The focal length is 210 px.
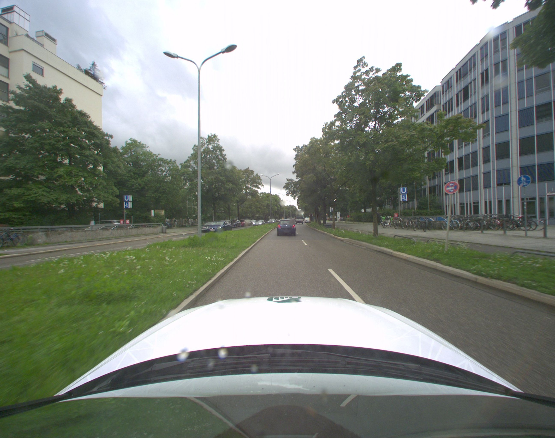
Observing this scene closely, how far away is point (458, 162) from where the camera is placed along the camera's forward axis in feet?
99.6

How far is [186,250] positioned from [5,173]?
23776mm

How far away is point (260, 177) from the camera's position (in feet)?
186

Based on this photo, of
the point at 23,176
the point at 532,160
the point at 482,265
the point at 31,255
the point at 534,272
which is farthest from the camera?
the point at 532,160

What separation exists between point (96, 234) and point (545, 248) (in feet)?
85.6

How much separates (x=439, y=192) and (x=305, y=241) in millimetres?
32910

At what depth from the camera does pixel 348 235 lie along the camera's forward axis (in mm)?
16607

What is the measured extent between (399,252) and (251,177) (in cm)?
4697

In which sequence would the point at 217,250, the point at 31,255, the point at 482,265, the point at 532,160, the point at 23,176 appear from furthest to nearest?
the point at 532,160 → the point at 23,176 → the point at 31,255 → the point at 217,250 → the point at 482,265

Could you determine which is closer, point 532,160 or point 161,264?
point 161,264

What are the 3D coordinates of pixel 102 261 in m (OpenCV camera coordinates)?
(-5.36, 1.29, 6.22)

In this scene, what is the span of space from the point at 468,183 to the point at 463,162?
3292 mm

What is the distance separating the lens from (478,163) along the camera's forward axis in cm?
2681

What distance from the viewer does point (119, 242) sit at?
1658cm

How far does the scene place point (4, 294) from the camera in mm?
3507

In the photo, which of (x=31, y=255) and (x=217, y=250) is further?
(x=31, y=255)

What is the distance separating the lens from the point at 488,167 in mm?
25387

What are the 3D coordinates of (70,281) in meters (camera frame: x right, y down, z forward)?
(-4.35, 1.31, 4.29)

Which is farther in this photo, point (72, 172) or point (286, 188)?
point (286, 188)

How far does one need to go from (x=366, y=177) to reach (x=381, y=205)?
3547 cm

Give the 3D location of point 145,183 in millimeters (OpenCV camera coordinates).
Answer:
(-22637, -5662, 34550)

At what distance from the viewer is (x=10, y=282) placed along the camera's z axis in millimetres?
4122

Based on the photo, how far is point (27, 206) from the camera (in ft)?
59.9
